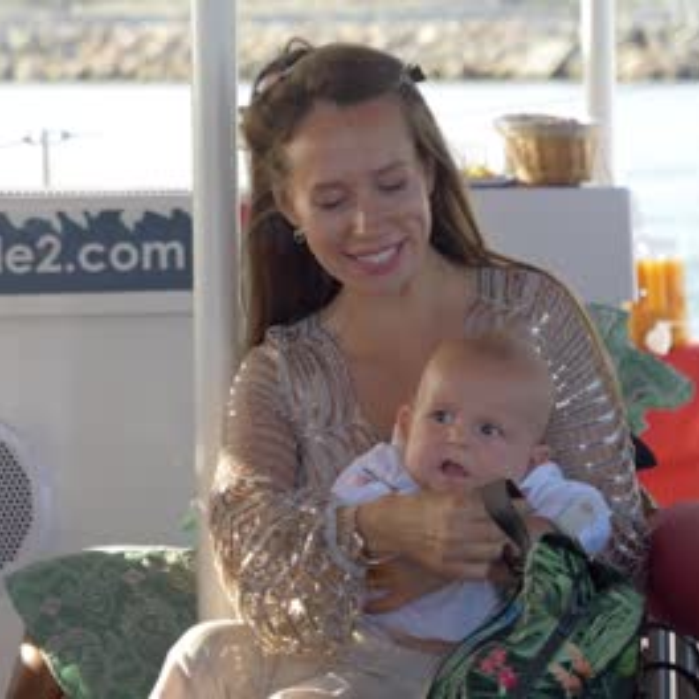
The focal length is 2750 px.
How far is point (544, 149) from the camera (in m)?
4.441
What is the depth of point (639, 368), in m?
3.805
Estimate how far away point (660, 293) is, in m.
5.945
